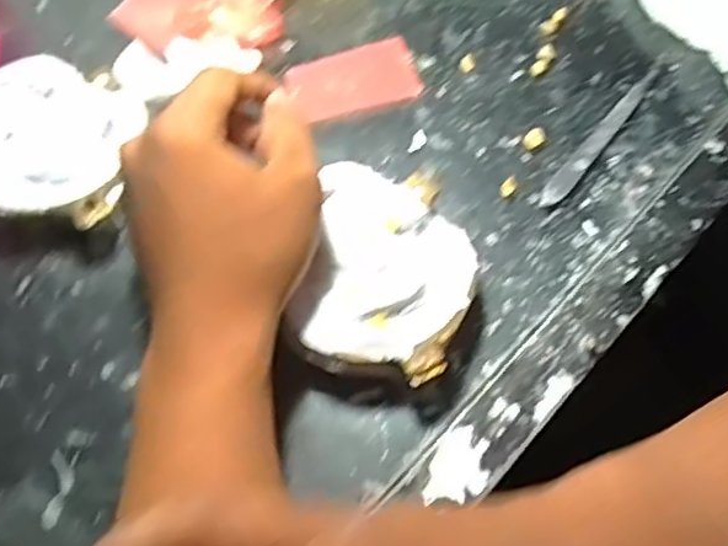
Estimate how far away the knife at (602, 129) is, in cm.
42.5
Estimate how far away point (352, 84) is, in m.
0.431
